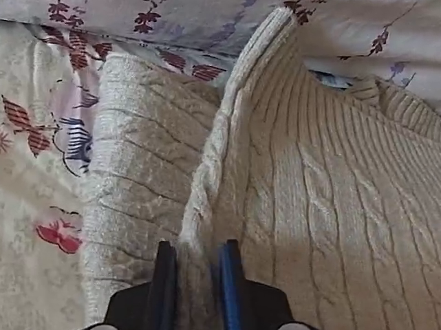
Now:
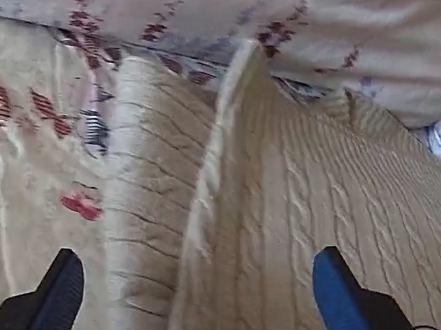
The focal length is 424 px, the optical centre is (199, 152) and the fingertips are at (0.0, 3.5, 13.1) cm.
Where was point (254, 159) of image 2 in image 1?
[264, 154]
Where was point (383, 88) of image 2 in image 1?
[416, 74]
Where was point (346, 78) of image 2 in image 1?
[374, 65]
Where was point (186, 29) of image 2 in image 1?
[184, 15]
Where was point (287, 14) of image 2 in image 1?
out of view
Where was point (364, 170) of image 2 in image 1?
[395, 162]
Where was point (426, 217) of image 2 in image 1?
out of view
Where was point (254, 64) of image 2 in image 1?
[279, 37]
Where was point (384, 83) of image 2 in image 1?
[417, 69]
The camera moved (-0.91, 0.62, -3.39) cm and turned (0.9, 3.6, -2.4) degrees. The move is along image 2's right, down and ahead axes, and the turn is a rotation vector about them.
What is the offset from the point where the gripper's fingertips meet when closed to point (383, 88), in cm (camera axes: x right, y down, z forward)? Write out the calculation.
Same point in image 1: (416, 74)
Lens distortion: too large to triangulate
Estimated depth ≈ 27.6 cm
Right of the camera ≈ 13.0 cm
Down from the camera ≈ -4.5 cm
From the fingertips = (right, down, depth) - fingertips = (13.0, -4.5, 27.6) - (0.0, 3.5, 13.1) = (13.0, -8.0, 14.5) cm
Between the fingers? no
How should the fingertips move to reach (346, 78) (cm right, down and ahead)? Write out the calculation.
Same point in image 1: (374, 65)
Lens distortion: too large to triangulate
Estimated depth ≈ 26.7 cm
Right of the camera ≈ 9.8 cm
Down from the camera ≈ -4.9 cm
From the fingertips = (right, down, depth) - fingertips = (9.8, -4.9, 26.7) - (0.0, 3.5, 13.1) = (9.8, -8.4, 13.6) cm
Between the fingers? no
